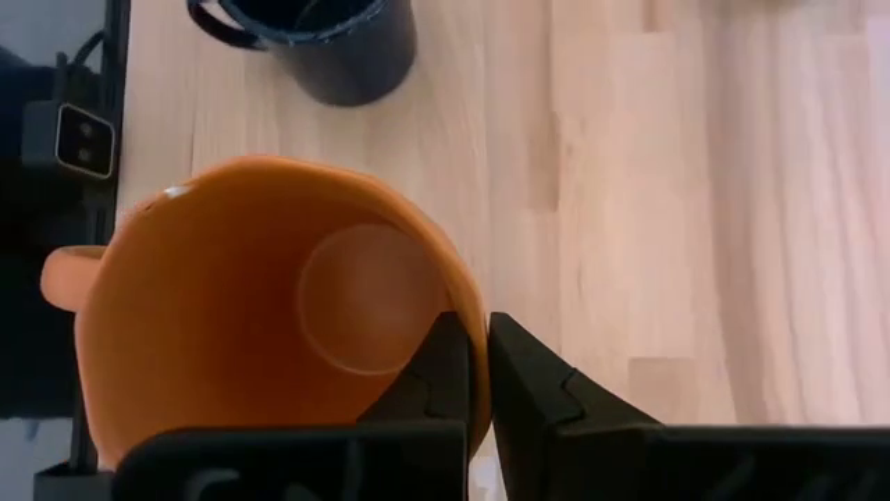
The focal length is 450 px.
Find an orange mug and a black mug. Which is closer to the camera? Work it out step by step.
Orange mug: at (267, 287), depth: about 14.4 cm
Black mug: at (341, 41), depth: about 21.8 cm
Comparison: 14.4 < 21.8
Closer to the camera: orange mug
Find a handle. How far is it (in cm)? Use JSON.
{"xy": [227, 34], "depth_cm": 27.0}
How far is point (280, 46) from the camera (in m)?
0.22
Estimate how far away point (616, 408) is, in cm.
6.2
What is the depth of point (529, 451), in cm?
6.8
